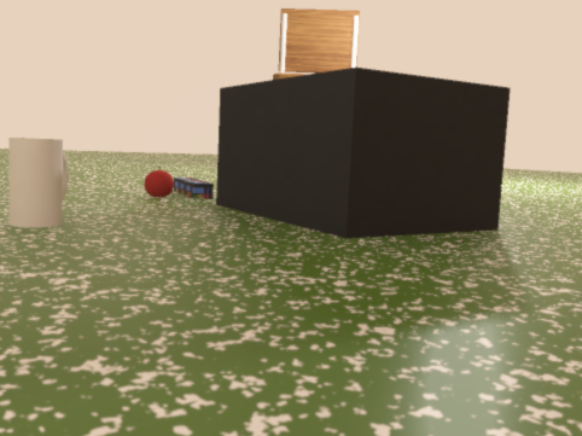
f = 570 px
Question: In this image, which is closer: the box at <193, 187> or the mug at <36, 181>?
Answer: the mug

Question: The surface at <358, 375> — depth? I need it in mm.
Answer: 300 mm

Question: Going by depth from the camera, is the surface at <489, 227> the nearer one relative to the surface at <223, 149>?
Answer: yes

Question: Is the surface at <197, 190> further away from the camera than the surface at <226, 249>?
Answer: yes

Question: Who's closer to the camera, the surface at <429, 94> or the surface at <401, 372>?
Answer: the surface at <401, 372>

